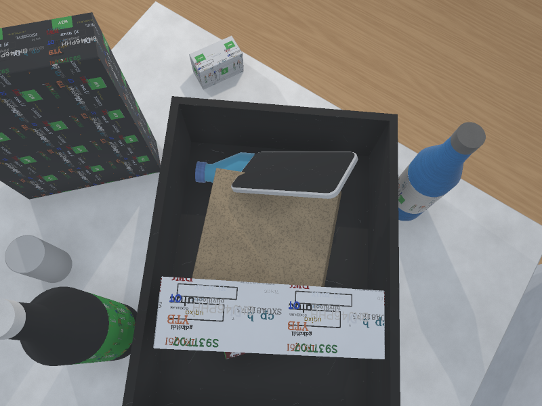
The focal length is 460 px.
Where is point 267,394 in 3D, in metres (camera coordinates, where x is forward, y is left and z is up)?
(0.605, 0.004, -0.255)

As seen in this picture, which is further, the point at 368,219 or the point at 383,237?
the point at 368,219

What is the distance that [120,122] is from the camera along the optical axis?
21.20 inches

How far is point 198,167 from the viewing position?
0.65 meters

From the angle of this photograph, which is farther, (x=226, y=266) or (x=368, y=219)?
(x=368, y=219)

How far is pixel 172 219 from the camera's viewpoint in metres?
0.62

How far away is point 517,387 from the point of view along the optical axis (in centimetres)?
65.5

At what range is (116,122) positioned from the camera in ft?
1.76

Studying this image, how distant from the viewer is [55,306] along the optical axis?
414mm

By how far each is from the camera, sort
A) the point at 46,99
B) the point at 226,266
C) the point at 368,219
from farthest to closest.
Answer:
the point at 368,219
the point at 226,266
the point at 46,99

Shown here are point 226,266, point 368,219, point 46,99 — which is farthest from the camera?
point 368,219

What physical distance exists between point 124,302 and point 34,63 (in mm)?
348

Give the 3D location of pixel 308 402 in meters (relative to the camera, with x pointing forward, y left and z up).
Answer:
(0.603, -0.050, -0.265)

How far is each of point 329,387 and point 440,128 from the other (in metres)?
1.10

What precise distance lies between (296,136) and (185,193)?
18.6 cm

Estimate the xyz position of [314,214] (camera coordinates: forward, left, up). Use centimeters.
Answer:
(56.3, -5.4, -1.5)

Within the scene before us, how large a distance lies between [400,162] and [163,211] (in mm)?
374

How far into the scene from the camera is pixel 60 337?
412 mm

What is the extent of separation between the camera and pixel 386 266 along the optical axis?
0.56 m

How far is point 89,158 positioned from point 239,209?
21.2 cm

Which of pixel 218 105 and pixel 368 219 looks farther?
pixel 368 219

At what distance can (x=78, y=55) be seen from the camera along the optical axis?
1.383 ft

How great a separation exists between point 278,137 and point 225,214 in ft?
0.52
